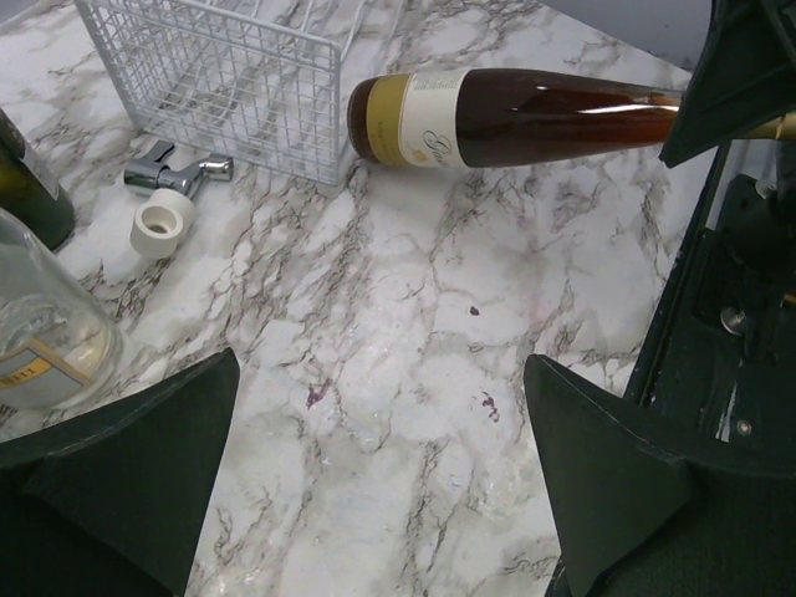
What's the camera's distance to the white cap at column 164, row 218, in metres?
around 0.375 metres
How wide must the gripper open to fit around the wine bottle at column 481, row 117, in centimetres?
around 6.8 centimetres
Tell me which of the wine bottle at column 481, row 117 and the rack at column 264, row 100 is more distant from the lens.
the rack
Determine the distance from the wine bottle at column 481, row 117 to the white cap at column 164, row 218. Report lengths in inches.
around 9.9 inches
